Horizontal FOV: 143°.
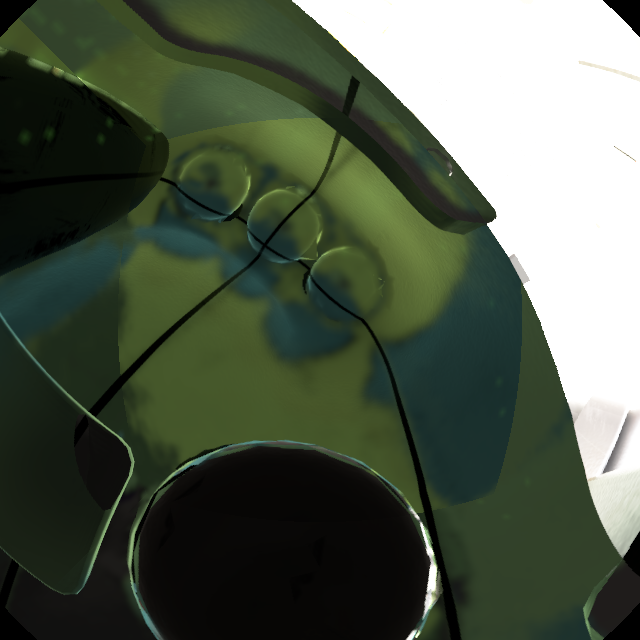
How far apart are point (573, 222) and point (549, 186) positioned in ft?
3.148

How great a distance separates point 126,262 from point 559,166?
16.400 ft

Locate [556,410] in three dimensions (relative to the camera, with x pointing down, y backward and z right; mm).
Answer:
(6, -12, 16)

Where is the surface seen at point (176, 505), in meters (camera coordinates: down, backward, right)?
(0.017, -0.017, -0.013)

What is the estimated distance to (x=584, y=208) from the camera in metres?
2.044

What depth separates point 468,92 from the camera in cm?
192.2

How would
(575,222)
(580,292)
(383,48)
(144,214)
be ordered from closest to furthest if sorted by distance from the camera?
(144,214) < (580,292) < (383,48) < (575,222)

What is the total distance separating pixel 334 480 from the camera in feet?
0.077

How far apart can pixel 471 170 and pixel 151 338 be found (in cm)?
417.7

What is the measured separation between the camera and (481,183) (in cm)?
294.8

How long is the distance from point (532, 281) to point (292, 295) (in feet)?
13.322

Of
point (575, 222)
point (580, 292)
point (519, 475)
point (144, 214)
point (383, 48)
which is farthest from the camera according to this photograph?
point (575, 222)

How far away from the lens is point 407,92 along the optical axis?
7.084 ft

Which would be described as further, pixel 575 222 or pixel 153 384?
pixel 575 222

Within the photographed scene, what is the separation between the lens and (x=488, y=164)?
2714mm

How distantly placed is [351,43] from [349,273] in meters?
2.156

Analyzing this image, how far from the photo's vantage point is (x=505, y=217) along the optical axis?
342.6 centimetres

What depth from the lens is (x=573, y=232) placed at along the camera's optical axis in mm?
2213

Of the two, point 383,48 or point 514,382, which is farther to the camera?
point 383,48

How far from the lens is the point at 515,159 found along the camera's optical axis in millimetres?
2502

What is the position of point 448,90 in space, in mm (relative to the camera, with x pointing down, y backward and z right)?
(-2828, -1981, 1584)

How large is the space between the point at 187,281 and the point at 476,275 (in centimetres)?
3.8

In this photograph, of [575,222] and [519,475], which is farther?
[575,222]
